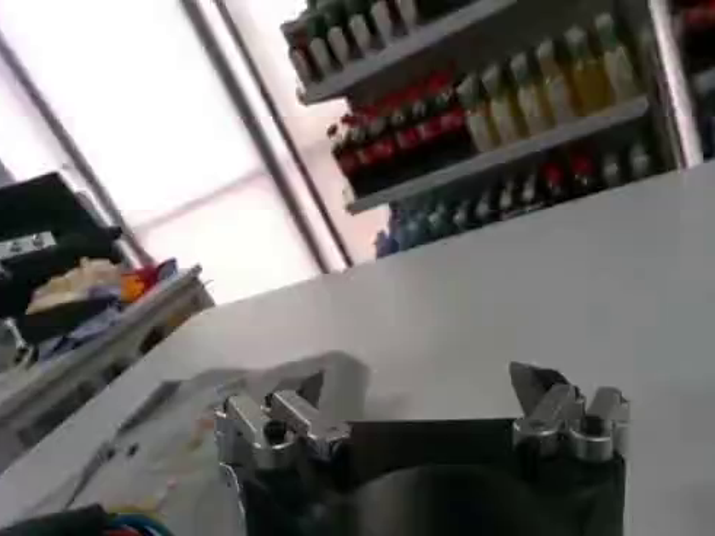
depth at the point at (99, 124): 272.6 cm
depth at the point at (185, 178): 265.7 cm
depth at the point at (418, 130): 135.4 cm
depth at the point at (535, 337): 34.9 cm
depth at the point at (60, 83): 269.5 cm
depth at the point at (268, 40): 209.6 cm
